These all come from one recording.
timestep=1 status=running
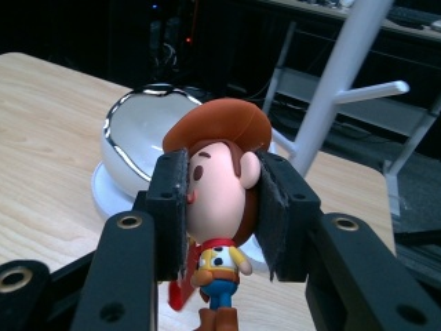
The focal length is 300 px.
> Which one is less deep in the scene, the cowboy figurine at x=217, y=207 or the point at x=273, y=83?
The cowboy figurine at x=217, y=207.
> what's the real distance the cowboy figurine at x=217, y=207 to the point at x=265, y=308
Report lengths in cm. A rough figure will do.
23 centimeters.
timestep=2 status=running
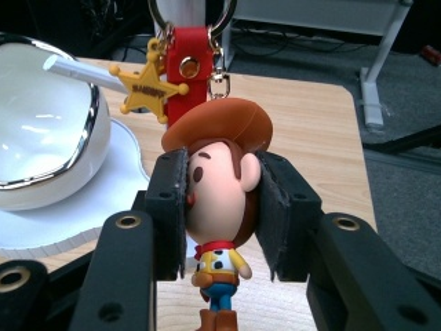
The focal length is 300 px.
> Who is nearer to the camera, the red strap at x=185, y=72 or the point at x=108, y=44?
The red strap at x=185, y=72.
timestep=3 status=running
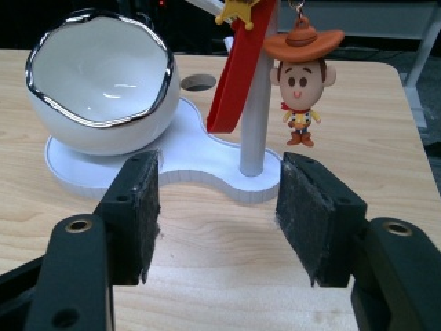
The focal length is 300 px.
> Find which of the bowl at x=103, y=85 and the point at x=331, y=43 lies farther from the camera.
The bowl at x=103, y=85.
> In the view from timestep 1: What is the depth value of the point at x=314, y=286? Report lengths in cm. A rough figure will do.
8 centimeters.
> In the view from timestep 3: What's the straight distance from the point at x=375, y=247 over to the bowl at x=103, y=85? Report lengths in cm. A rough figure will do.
31 centimeters.
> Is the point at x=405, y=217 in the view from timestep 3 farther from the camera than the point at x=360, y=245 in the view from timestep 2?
Yes.
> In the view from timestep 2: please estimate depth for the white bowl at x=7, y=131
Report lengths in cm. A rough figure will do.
25 centimeters.
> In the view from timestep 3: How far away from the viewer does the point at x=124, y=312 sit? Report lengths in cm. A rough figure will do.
19 centimeters.
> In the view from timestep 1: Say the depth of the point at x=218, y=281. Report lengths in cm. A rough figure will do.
8 centimeters.
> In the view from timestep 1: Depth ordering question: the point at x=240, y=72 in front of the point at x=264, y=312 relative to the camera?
No.
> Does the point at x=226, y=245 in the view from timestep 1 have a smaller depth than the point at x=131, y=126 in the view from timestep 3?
Yes.
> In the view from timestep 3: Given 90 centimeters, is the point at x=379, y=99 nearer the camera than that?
Yes.
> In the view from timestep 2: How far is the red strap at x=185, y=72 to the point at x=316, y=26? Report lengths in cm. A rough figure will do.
152 centimeters.
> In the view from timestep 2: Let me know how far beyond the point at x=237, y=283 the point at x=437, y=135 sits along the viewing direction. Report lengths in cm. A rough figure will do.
100 centimeters.
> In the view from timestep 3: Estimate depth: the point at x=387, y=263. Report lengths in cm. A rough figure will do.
6 centimeters.
